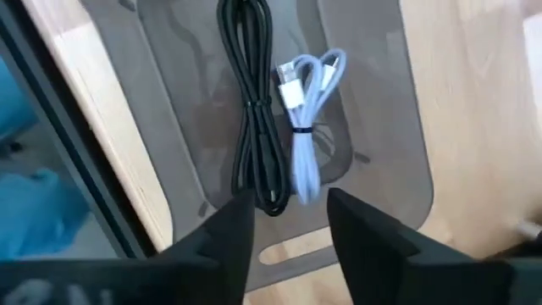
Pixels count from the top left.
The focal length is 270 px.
1. The grey translucent bin at (158, 33) is the target. How far do I shift sideways and vertically to align, in inches? No need to be exact. Return JSON. Use signs: + is left and up.
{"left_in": 3, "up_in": 3}
